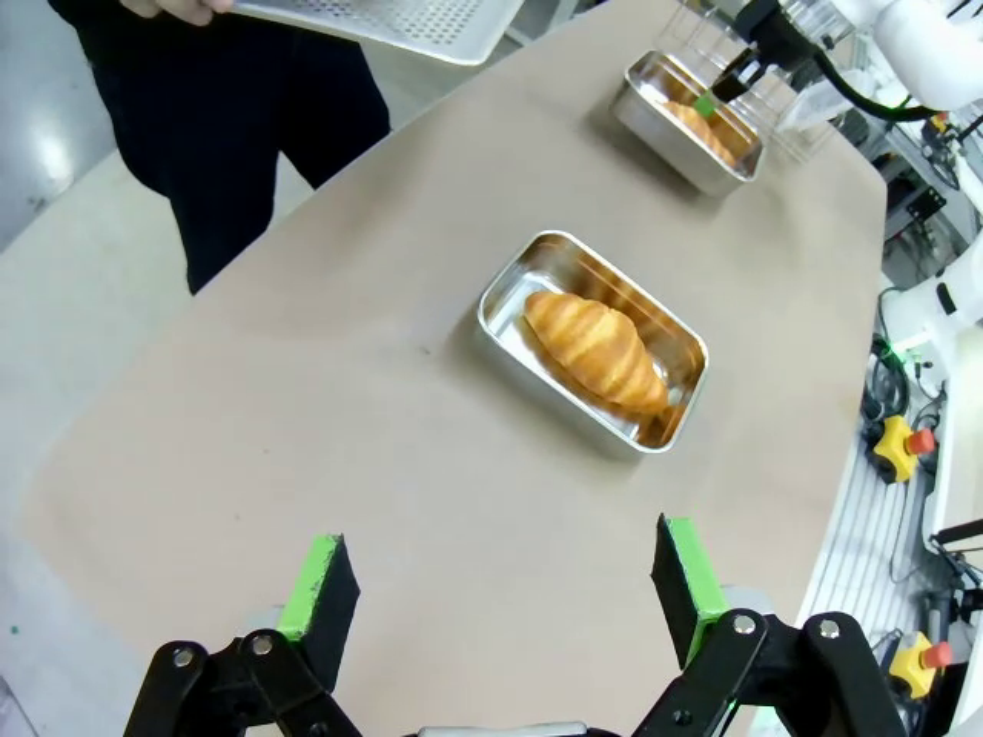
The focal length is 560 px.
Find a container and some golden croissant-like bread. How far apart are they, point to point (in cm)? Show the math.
Container: at (558, 264), depth ≈ 46.6 cm
Golden croissant-like bread: at (592, 338), depth ≈ 43.8 cm
Difference across the image ≈ 6.9 cm
Depth difference = 46.6 - 43.8 = 2.8 cm
Distance = sqrt(difference across the image^2 + depth difference^2) = sqrt(6.9^2 + 2.8^2) = 7.4 cm
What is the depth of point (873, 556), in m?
0.67
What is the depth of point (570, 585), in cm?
40.2
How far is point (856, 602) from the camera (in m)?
0.64
